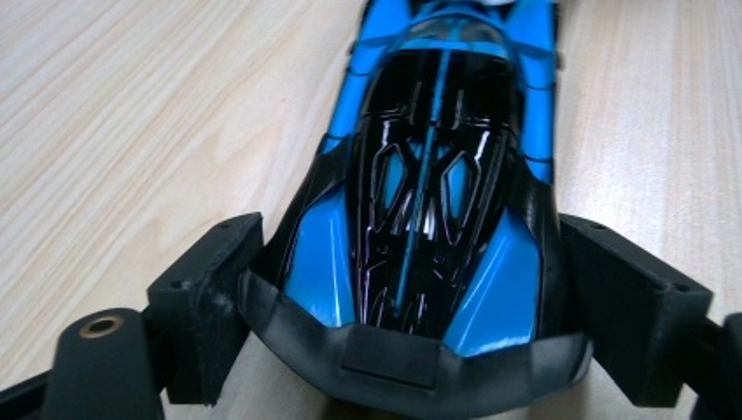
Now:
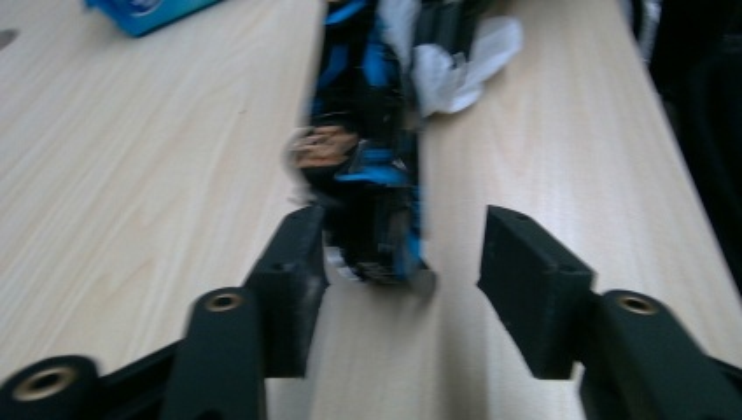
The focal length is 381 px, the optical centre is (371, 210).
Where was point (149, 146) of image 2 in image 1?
[237, 51]
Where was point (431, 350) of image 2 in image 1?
out of view
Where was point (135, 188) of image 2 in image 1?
[212, 105]
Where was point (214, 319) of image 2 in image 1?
on the gripper
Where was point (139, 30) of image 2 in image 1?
out of view
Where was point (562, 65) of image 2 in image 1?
out of view
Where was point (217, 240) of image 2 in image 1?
hidden
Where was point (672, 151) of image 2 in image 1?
out of view
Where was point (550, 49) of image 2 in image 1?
out of view
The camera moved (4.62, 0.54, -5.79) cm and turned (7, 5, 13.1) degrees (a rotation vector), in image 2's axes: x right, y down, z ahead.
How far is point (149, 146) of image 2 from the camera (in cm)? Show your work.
Match in image 1: (237, 51)
Lens distortion: small
With the camera's turn undone = (237, 51) rotated by (-7, -5, -13.1) degrees = (177, 136)
Disparity in x = 177 − 149 = 28 px
Pixels from centre = 177 − 371 = -194 px
Depth = (focal length × move right − pixels from centre × move ahead) ÷ disparity = (381 × 4.62 − (-194) × (-5.79)) ÷ 28 = (1760.22 − 1123.26) ÷ 28 = 636.96 ÷ 28 = 22.7 cm
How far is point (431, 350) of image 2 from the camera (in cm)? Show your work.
Match in image 1: out of view, so can't triangulate
Estimated depth ≈ 13.8 cm
